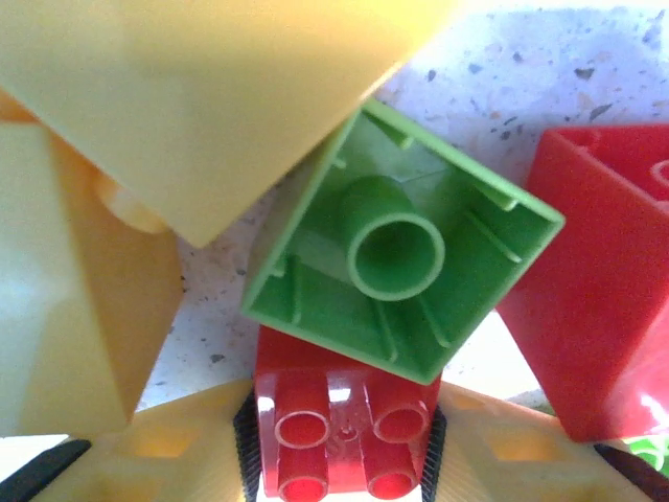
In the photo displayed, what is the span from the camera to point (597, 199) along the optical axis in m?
0.06

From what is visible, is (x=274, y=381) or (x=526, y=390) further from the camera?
(x=526, y=390)

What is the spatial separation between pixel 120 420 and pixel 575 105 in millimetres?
84

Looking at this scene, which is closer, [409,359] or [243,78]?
[243,78]

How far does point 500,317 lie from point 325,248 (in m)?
0.04

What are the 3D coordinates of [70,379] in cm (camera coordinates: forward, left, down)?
(4.7, 3.1, 1.5)

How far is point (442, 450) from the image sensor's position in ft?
0.23

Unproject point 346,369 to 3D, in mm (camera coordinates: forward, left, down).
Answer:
(69, -2, 20)

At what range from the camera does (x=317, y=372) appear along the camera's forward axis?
0.07m

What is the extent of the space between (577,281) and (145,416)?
7.4 cm

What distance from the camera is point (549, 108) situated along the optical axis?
0.07 metres

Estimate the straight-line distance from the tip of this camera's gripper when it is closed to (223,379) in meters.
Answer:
0.03

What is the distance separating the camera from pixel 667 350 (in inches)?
2.03

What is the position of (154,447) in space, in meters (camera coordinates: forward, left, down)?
(0.069, 0.031, 0.033)

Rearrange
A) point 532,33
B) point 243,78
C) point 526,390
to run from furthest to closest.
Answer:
1. point 526,390
2. point 532,33
3. point 243,78

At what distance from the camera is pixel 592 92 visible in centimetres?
6.8

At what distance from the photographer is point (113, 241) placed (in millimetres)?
47

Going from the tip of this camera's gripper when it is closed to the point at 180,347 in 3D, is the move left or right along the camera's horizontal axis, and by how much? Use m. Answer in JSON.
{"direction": "left", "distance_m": 0.033}

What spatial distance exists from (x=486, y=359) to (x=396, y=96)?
0.205 feet

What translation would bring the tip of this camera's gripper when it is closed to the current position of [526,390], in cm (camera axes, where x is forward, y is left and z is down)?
(0.7, -4.6, 0.0)

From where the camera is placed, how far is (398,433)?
0.236 feet

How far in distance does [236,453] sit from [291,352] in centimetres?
1.9

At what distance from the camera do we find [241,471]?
73 mm

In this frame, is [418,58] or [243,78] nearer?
[243,78]

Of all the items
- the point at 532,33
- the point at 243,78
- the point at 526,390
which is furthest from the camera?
the point at 526,390
